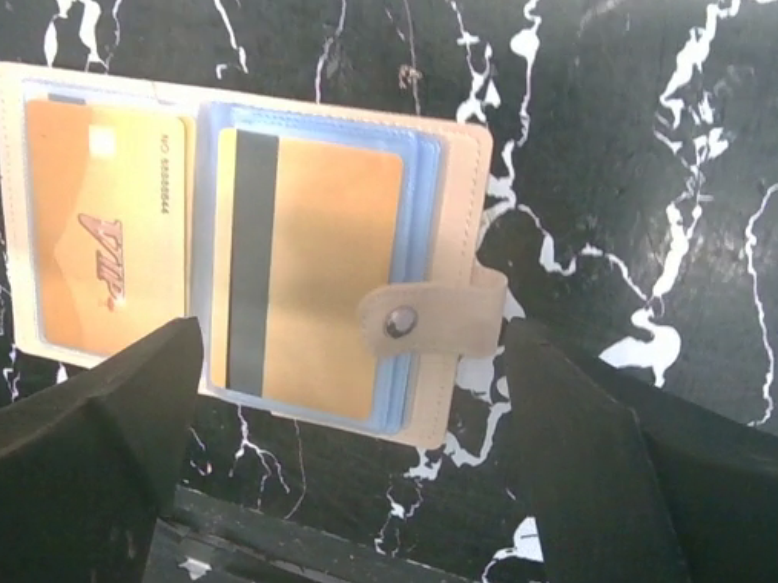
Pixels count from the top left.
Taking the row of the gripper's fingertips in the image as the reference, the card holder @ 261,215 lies above it.
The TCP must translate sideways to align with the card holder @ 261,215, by 2.1 cm left.
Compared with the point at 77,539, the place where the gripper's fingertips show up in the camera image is higher.
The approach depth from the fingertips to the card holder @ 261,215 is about 5.2 cm.
